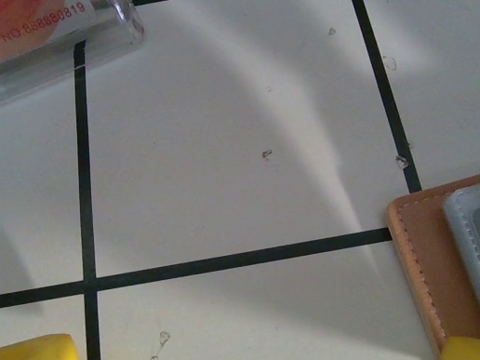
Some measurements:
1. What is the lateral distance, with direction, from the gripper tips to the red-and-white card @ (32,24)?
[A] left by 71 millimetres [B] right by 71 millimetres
A
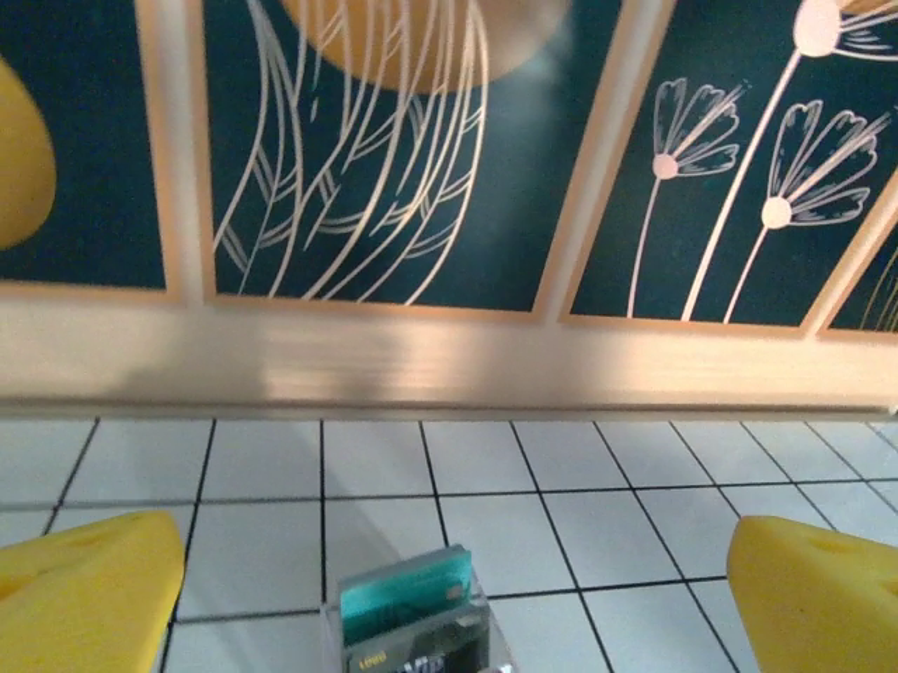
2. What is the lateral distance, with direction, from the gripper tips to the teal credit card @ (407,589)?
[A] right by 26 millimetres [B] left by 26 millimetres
B
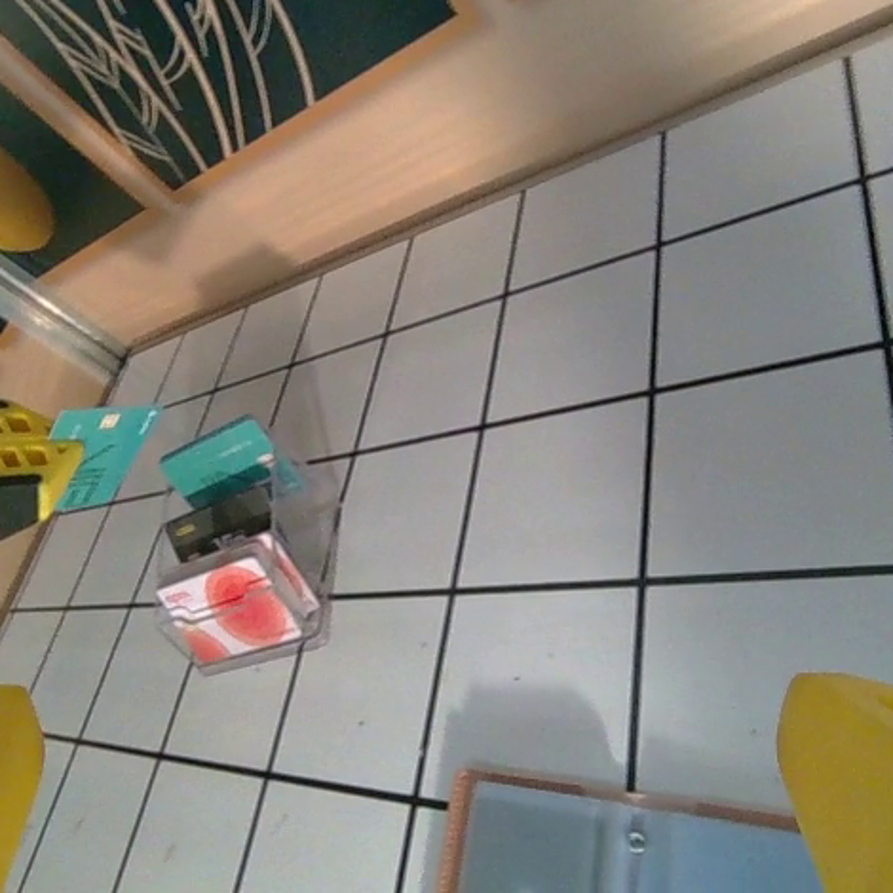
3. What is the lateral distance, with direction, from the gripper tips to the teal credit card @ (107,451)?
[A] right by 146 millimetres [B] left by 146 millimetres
B
